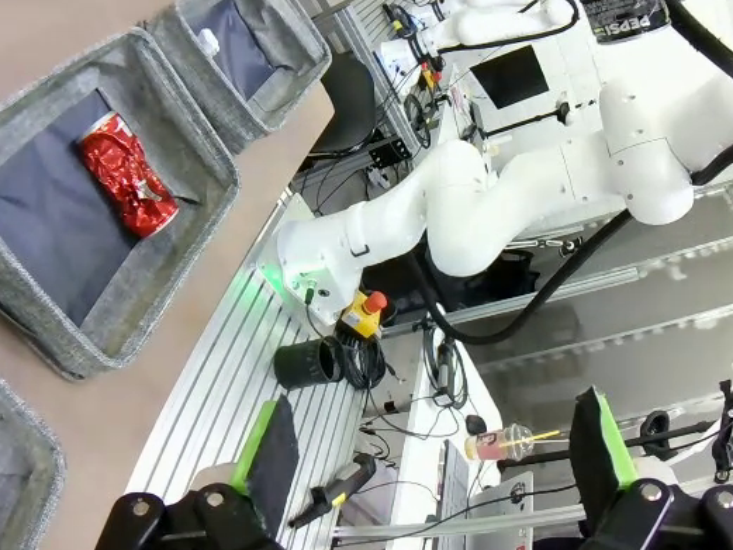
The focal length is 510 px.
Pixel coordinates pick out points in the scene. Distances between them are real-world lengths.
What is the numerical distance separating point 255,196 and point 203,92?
17.0cm

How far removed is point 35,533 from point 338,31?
1.71 m

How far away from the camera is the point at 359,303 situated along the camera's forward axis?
1055mm

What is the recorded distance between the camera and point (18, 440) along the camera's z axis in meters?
0.31

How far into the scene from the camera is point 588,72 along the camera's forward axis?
2.95 metres

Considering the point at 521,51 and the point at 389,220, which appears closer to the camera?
the point at 389,220

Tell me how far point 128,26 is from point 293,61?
0.33 metres

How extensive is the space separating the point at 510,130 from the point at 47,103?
9.673 feet

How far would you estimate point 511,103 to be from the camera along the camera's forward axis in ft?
8.95

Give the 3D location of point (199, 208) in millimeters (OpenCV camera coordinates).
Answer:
(-194, -76, 565)

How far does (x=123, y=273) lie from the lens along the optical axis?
467mm

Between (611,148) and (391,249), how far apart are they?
40.8 centimetres

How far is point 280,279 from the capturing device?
0.93 meters

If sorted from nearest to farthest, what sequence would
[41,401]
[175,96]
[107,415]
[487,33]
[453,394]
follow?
[41,401] < [107,415] < [175,96] < [453,394] < [487,33]

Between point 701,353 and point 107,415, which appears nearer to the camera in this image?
point 107,415

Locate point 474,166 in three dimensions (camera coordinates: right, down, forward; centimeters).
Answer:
(18.1, -18.3, 83.1)

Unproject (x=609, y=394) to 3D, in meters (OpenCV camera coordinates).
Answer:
(1.377, 0.687, 2.613)

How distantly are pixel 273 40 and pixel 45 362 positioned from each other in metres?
0.62

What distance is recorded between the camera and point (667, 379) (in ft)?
8.08

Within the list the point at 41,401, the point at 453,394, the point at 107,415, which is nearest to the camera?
the point at 41,401

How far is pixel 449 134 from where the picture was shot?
2.10 m

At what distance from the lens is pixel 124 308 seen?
1.499ft

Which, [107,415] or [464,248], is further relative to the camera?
[464,248]
